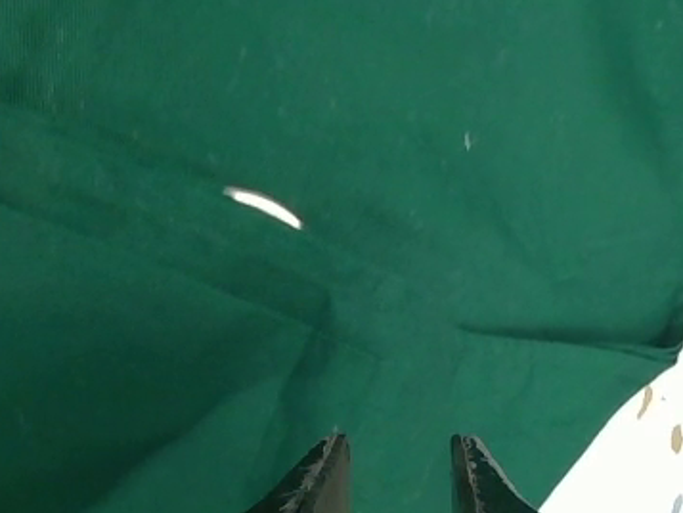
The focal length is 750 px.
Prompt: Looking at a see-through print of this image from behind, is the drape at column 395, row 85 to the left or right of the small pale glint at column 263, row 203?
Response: left

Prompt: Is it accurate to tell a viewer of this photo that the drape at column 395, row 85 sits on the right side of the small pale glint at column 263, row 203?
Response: yes

